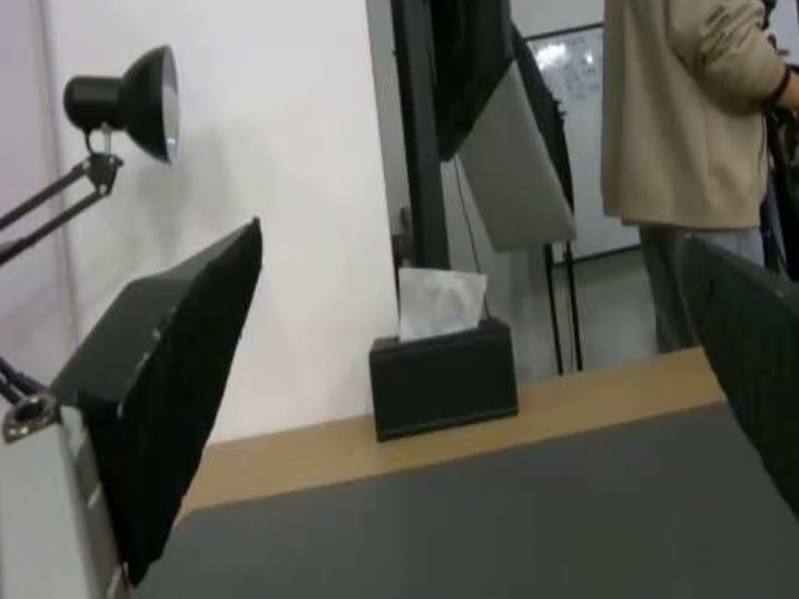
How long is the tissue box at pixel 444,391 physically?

197mm

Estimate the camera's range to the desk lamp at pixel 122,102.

716mm

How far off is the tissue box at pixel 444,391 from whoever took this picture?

737mm

